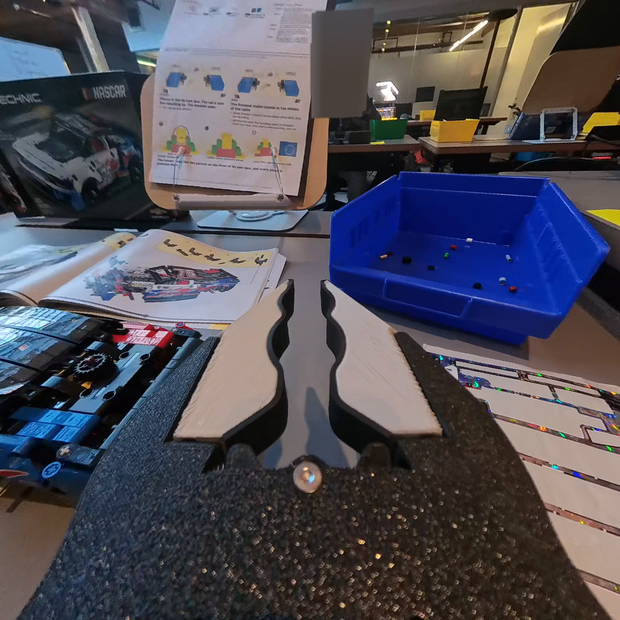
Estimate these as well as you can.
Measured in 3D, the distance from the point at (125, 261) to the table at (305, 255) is twenty-six centimetres.
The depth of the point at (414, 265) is thirty-nine centimetres.
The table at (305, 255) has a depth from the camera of forty-three centimetres.
